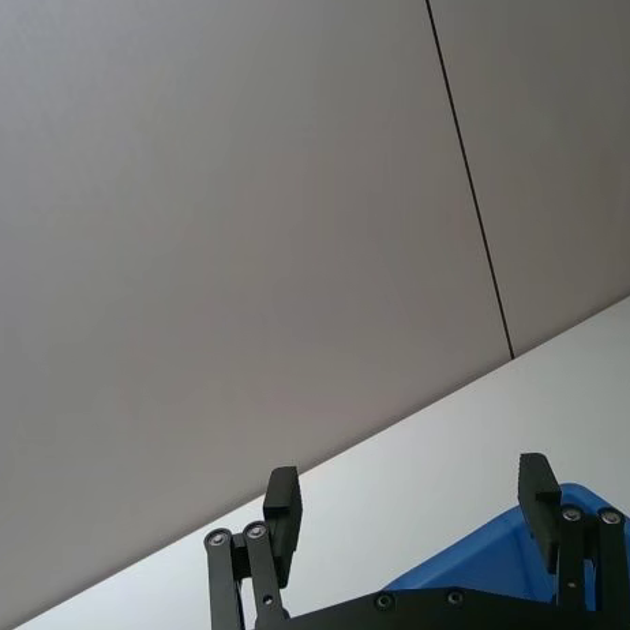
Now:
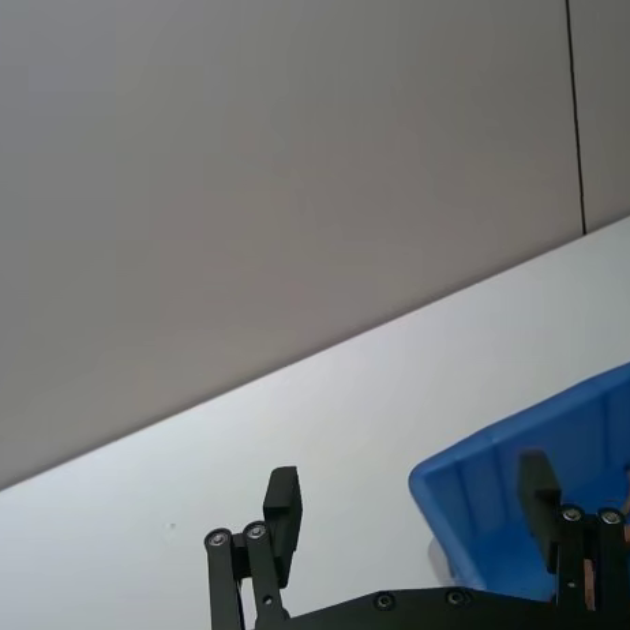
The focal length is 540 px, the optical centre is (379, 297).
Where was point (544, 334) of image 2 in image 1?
[476, 464]
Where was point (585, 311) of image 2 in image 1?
[514, 436]
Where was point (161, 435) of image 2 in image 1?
[85, 608]
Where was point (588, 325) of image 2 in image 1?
[516, 451]
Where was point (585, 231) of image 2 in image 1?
[513, 355]
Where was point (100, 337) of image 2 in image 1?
[22, 504]
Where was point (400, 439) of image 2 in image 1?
[332, 591]
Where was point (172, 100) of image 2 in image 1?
[102, 267]
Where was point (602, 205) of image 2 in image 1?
[526, 329]
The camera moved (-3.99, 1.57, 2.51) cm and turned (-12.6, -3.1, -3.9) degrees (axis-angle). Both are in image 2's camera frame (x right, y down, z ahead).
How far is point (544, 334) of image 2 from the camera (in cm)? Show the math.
Same point in image 1: (476, 464)
Lens distortion: small
With the camera's turn undone = (476, 464) rotated by (12.6, 3.1, 3.9) degrees = (494, 348)
Shift in x = 494 - 544 = -50 px
Pixels from centre = 494 - 379 = 115 px
Depth = (focal length * move right - pixels from centre * move ahead) / shift = (540 * (-3.99) - 115 * 2.51) / (-50) = (-2154.6 - 288.65) / (-50) = -2443.25 / (-50) = 48.9 cm
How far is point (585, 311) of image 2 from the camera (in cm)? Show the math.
Same point in image 1: (514, 436)
Lens distortion: small
With the camera's turn undone = (514, 436) rotated by (12.6, 3.1, 3.9) degrees = (535, 325)
Shift in x = 535 - 585 = -50 px
Pixels from centre = 535 - 379 = 156 px
Depth = (focal length * move right - pixels from centre * move ahead) / shift = (540 * (-3.99) - 156 * 2.51) / (-50) = (-2154.6 - 391.56) / (-50) = -2546.16 / (-50) = 50.9 cm
